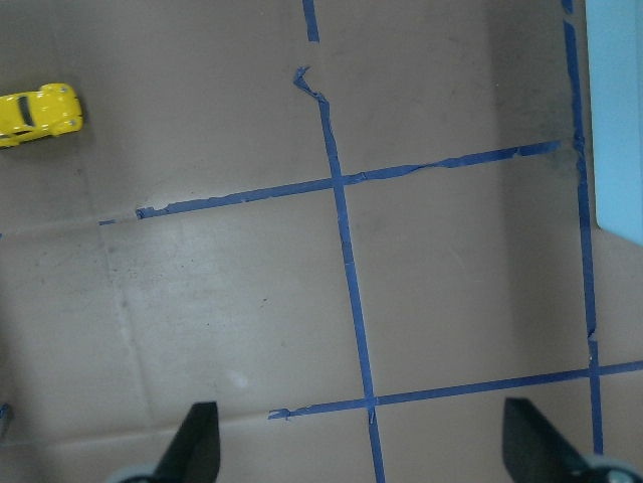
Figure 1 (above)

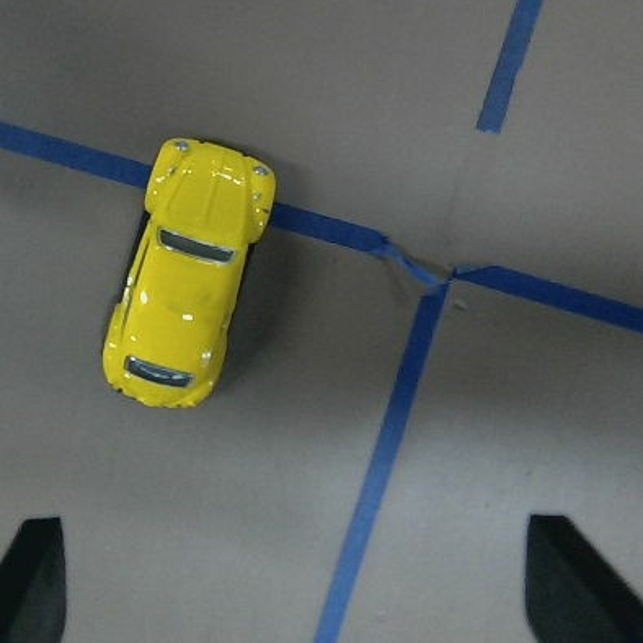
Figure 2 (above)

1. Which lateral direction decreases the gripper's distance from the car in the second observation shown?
left
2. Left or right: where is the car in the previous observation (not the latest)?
left
